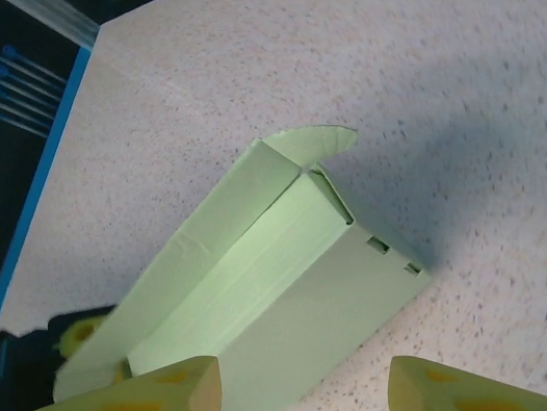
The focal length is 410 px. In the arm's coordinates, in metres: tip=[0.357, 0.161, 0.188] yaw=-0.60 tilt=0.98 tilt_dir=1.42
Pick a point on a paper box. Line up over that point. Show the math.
Paper box: pixel (283, 272)
Going straight down, the gripper lands at: (476, 381)
Gap right in the picture ~ -0.047 m
Gap up in the picture ~ 0.044 m
Picture right, in the arm's axes = (cos(yaw), sin(yaw)) = (cos(-0.60), sin(-0.60)) = (0.825, -0.565)
Picture up, in the arm's axes = (-sin(yaw), cos(yaw)) = (0.565, 0.825)
Move = gap right * picture right + gap up * picture up = -0.047 * (0.825, -0.565) + 0.044 * (0.565, 0.825) = (-0.014, 0.063) m
Goal = tip + move = (0.357, 0.161) + (-0.014, 0.063) = (0.343, 0.224) m
Distance to move = sqrt((-0.014)**2 + 0.063**2) = 0.065 m
Already lined up (within 0.02 m)? 0.065 >= 0.02, so no
